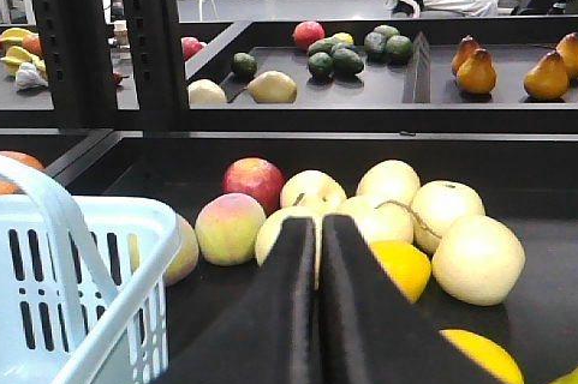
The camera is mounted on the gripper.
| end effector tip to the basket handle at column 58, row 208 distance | 0.21 meters |
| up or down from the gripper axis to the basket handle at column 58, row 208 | down |
